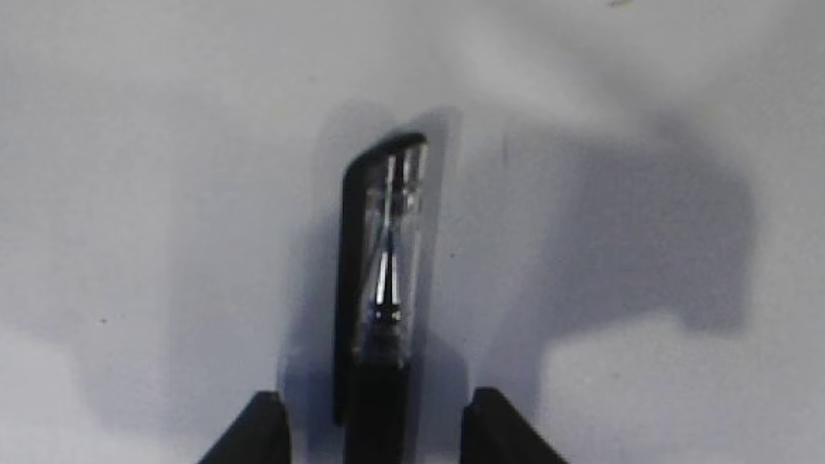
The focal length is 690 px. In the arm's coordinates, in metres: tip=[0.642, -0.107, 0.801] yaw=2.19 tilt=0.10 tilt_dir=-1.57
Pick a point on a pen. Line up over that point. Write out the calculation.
Pen: pixel (381, 363)
Where the gripper would land: (369, 410)
Error right in the image: about 0.001 m
Error up in the image: about 0.010 m
Image right, in the arm's axes = (cos(yaw), sin(yaw)) = (cos(2.19), sin(2.19)) = (-0.580, 0.814)
Image up, in the arm's axes = (-sin(yaw), cos(yaw)) = (-0.814, -0.580)
Move = error right * image right + error up * image up = 0.001 * (-0.580, 0.814) + 0.010 * (-0.814, -0.580) = (-0.009, -0.005) m
Goal = tip + move = (0.642, -0.107) + (-0.009, -0.005) = (0.633, -0.112) m
Distance to move = sqrt((-0.009)^2 + (-0.005)^2) = 0.010 m
Lined up before moving (within 0.02 m)? 0.010 < 0.02, so yes
